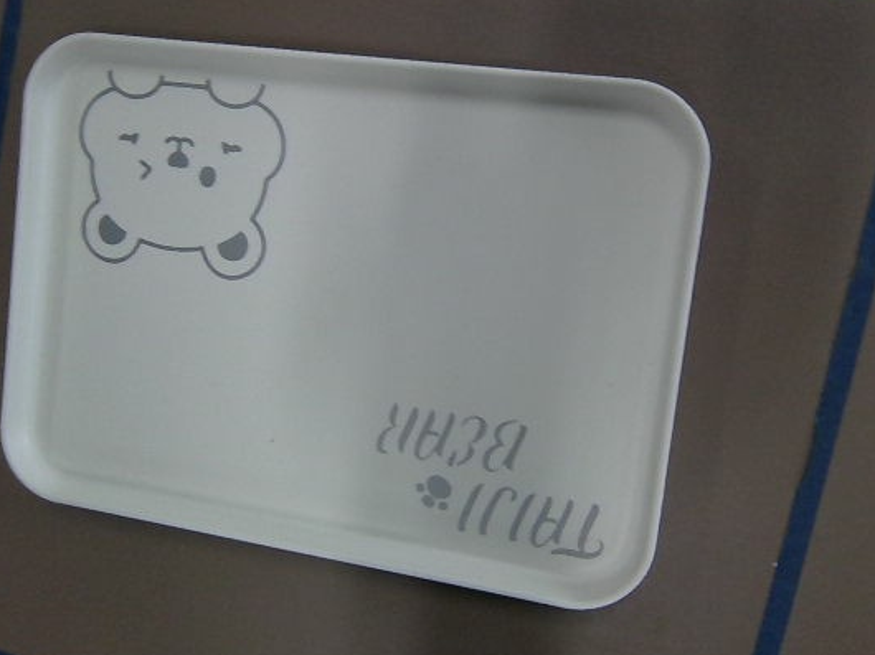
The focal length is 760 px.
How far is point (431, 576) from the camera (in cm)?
33.9
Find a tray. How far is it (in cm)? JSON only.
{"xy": [350, 309], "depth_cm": 34.6}
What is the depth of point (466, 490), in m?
0.34
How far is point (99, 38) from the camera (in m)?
0.35
